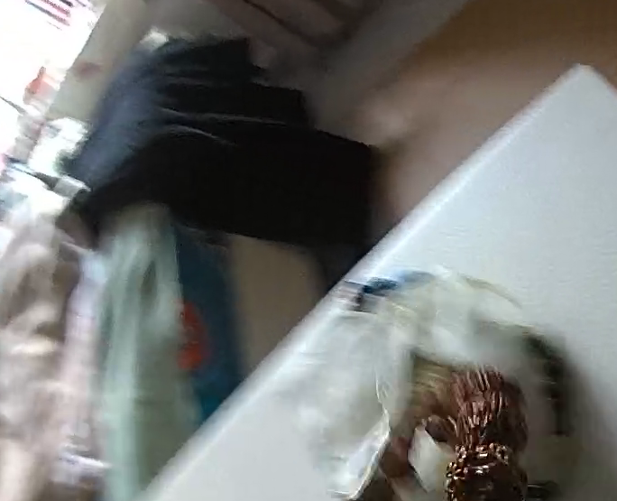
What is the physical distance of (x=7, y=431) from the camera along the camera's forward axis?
70.0 centimetres

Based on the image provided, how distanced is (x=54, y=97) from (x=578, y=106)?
1.73 meters

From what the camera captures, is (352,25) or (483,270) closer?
(483,270)

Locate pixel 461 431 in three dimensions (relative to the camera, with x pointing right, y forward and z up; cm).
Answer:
(3.9, 13.4, -4.6)

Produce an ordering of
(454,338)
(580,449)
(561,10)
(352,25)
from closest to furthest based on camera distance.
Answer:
(580,449) < (454,338) < (561,10) < (352,25)

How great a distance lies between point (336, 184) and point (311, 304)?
10.54 inches

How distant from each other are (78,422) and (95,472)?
2.88 inches

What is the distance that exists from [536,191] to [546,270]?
0.04 m

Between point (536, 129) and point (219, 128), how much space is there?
784 mm

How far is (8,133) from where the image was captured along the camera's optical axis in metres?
2.25

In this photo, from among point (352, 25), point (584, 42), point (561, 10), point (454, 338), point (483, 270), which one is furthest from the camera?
point (352, 25)

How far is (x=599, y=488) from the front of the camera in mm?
135

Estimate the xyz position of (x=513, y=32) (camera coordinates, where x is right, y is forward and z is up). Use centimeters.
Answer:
(35.9, 96.2, 43.6)

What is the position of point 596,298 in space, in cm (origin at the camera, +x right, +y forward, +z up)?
(9.2, 16.1, -1.3)

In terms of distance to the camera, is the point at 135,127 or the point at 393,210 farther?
the point at 393,210

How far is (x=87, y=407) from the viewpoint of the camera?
1.864 ft

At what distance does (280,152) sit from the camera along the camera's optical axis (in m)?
0.98

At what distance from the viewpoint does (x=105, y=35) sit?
150.3 centimetres

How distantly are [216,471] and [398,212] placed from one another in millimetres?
754

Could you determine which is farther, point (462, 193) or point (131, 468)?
point (131, 468)

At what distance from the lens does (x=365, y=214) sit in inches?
41.64

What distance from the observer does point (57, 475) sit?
50.6cm

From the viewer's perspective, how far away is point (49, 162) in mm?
1400
